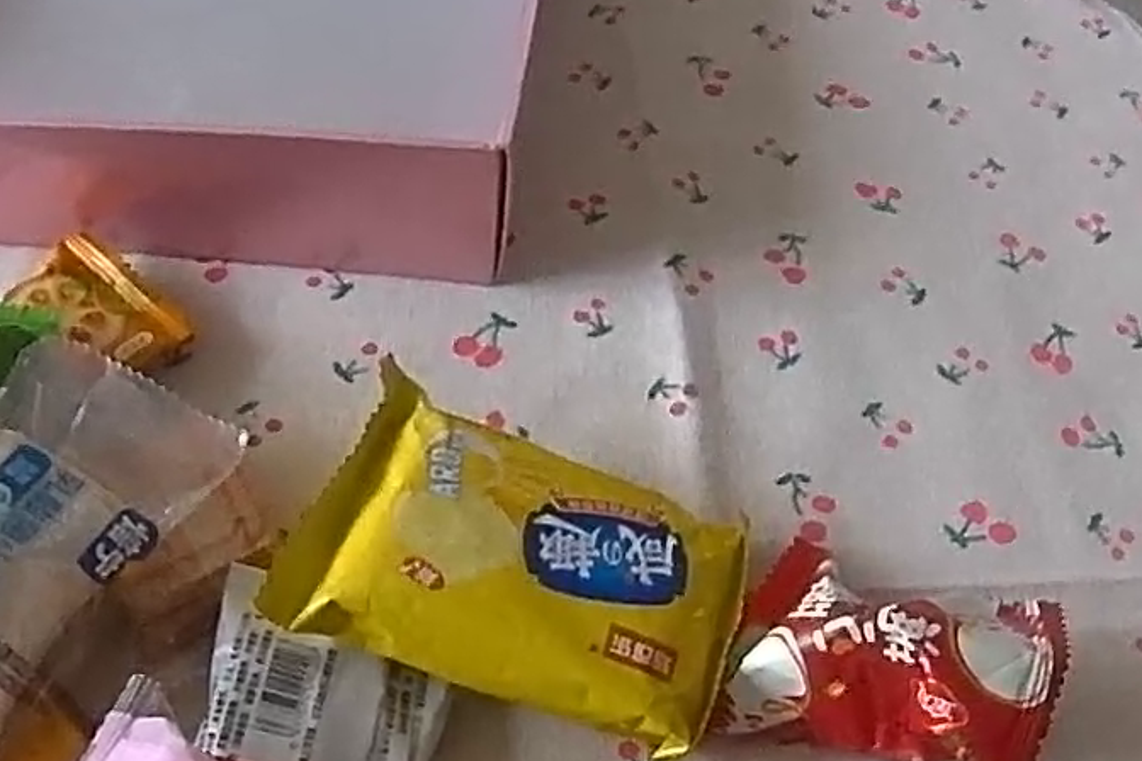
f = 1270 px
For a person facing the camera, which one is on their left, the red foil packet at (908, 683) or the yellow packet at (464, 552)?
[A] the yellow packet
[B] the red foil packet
B
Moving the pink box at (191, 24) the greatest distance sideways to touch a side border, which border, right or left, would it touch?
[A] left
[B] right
B
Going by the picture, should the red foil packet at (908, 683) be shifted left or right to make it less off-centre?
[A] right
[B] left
B
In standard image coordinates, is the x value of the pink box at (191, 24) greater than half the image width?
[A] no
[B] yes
A
